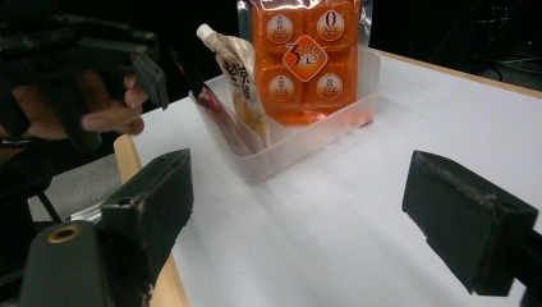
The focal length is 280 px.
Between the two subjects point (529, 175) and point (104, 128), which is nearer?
point (104, 128)

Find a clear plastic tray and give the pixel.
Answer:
(301, 146)

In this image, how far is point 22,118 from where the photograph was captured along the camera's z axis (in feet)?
0.595

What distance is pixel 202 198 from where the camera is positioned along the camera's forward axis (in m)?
0.344

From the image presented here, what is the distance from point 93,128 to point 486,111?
464 mm

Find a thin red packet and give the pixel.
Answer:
(217,111)

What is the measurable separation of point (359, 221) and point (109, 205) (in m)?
0.262

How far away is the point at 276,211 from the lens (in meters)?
0.308

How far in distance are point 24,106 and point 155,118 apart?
30.5 centimetres

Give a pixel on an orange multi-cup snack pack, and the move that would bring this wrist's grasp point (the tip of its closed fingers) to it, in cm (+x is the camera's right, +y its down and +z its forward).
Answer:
(307, 58), offset (4.2, -13.7, 27.1)

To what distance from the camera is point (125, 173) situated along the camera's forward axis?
44.7 centimetres

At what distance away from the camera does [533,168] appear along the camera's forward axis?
28.9 centimetres

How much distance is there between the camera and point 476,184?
0.067m

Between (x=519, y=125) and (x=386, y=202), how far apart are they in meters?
0.210

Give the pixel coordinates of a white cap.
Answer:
(205, 32)

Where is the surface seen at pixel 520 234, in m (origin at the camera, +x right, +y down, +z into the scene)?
(0.053, 0.017, 0.059)

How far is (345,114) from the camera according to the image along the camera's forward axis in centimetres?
35.6

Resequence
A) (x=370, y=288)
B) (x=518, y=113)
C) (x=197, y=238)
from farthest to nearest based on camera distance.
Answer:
1. (x=518, y=113)
2. (x=197, y=238)
3. (x=370, y=288)

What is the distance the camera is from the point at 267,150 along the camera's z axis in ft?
1.043

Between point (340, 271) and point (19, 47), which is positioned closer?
point (19, 47)

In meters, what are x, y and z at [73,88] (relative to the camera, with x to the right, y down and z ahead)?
(-0.159, -0.052, 0.223)
